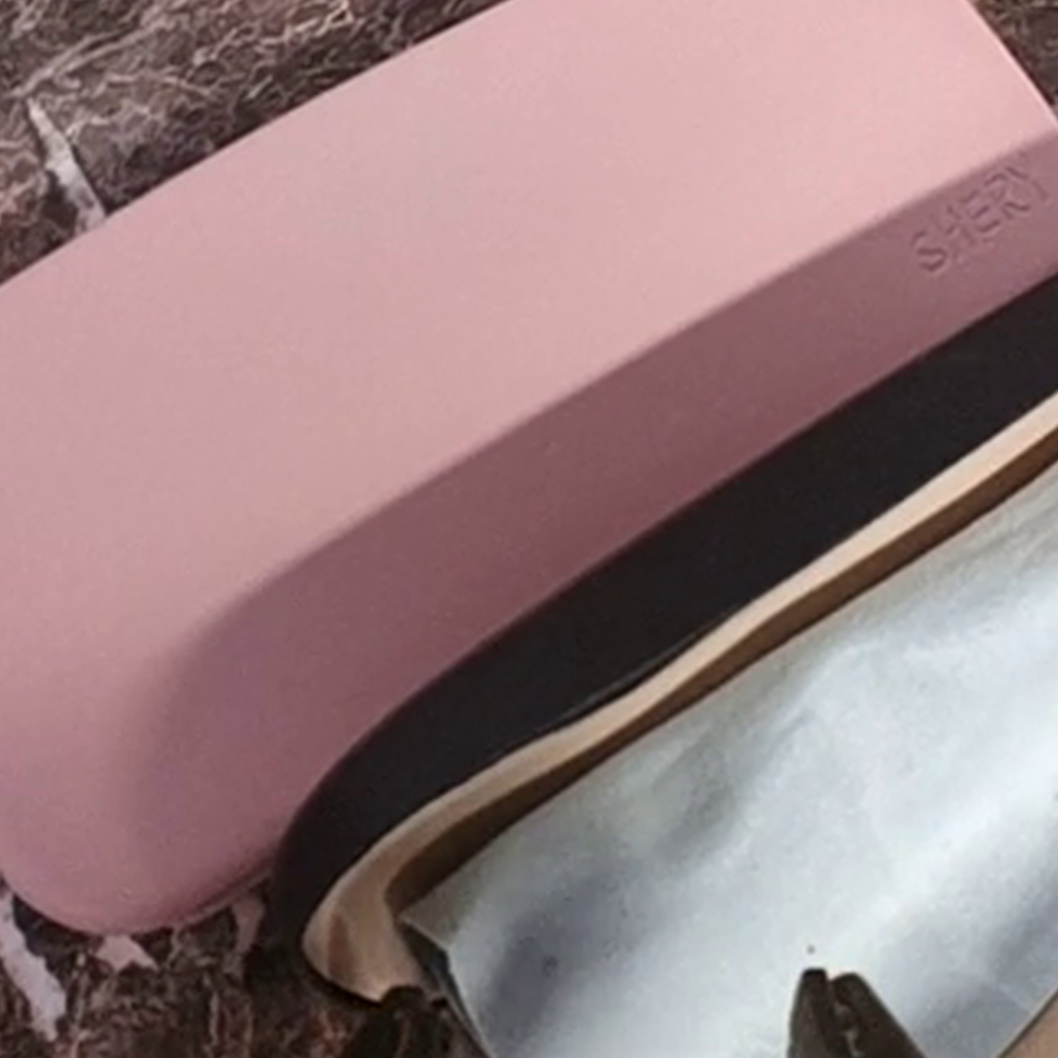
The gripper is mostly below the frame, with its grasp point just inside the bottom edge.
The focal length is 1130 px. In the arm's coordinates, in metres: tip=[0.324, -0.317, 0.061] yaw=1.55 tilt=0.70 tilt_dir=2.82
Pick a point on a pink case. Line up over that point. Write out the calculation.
Pink case: at (434, 335)
Going straight down, the gripper lands at: (576, 974)
Offset right in the picture ≈ -0.016 m
Offset up in the picture ≈ 0.069 m
Picture right, in the arm's axes = (cos(yaw), sin(yaw)) = (cos(1.55), sin(1.55)) = (0.021, 1.000)
Picture up, in the arm's axes = (-sin(yaw), cos(yaw)) = (-1.000, 0.021)
Move = offset right · picture right + offset up · picture up = -0.016 · (0.021, 1.000) + 0.069 · (-1.000, 0.021) = (-0.069, -0.015) m
Target = tip + move = (0.324, -0.317) + (-0.069, -0.015) = (0.255, -0.332) m
Distance to move = √((-0.069)² + (-0.015)²) = 0.071 m
Lined up before the move (within 0.02 m)? 0.071 ≥ 0.02, so no
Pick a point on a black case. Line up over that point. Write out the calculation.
Black case: at (823, 492)
Going straight down, the gripper lands at: (576, 974)
Offset right in the picture ≈ 0.015 m
Offset up in the picture ≈ 0.047 m
Picture right, in the arm's axes = (cos(yaw), sin(yaw)) = (cos(1.55), sin(1.55)) = (0.021, 1.000)
Picture up, in the arm's axes = (-sin(yaw), cos(yaw)) = (-1.000, 0.021)
Move = offset right · picture right + offset up · picture up = 0.015 · (0.021, 1.000) + 0.047 · (-1.000, 0.021) = (-0.047, 0.016) m
Target = tip + move = (0.324, -0.317) + (-0.047, 0.016) = (0.277, -0.301) m
Distance to move = √((-0.047)² + 0.016²) = 0.050 m
Lined up before the move (within 0.02 m)? 0.050 ≥ 0.02, so no
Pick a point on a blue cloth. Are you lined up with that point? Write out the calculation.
Blue cloth: at (889, 791)
Going straight down, the gripper lands at: (576, 974)
Offset right in the picture ≈ 0.040 m
Offset up in the picture ≈ 0.018 m
Picture right, in the arm's axes = (cos(yaw), sin(yaw)) = (cos(1.55), sin(1.55)) = (0.021, 1.000)
Picture up, in the arm's axes = (-sin(yaw), cos(yaw)) = (-1.000, 0.021)
Move = offset right · picture right + offset up · picture up = 0.040 · (0.021, 1.000) + 0.018 · (-1.000, 0.021) = (-0.017, 0.040) m
Target = tip + move = (0.324, -0.317) + (-0.017, 0.040) = (0.307, -0.277) m
Distance to move = √((-0.017)² + 0.040²) = 0.043 m
Lined up (within 0.02 m)? 0.043 ≥ 0.02, so no
